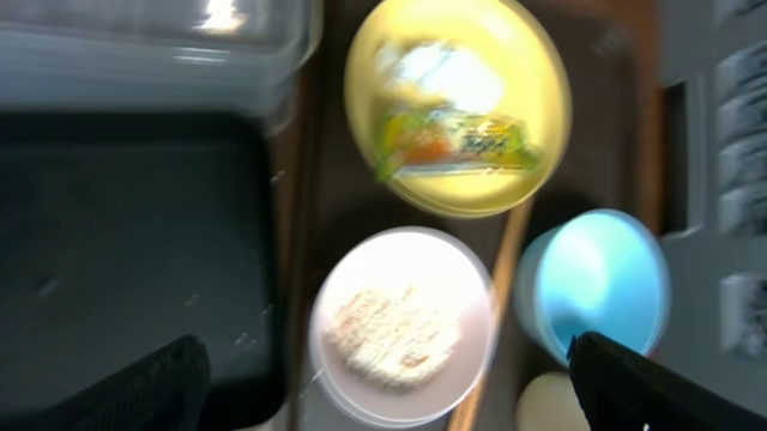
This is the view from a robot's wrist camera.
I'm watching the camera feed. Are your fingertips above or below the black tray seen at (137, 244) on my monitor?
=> In the image, the fingertips are below the black tray seen at (137, 244).
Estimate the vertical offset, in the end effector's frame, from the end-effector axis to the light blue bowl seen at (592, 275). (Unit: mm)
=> Move the gripper 122 mm down.
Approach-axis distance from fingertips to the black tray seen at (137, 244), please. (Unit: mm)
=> About 138 mm.
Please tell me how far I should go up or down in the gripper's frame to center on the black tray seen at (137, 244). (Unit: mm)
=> The gripper's vertical error to the black tray seen at (137, 244), expressed in its own frame, is 50 mm down.
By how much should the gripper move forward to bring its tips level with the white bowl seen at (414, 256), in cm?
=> Roughly 16.4 cm.
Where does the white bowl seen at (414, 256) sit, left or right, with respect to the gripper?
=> Easy: right.
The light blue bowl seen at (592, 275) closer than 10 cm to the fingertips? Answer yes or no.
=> no
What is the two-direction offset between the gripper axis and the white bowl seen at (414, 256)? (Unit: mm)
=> Go 19 mm to the right and 74 mm down.
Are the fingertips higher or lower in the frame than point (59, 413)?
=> The fingertips are higher in the frame.
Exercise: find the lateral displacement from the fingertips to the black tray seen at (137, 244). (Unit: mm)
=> I'd say 156 mm to the left.
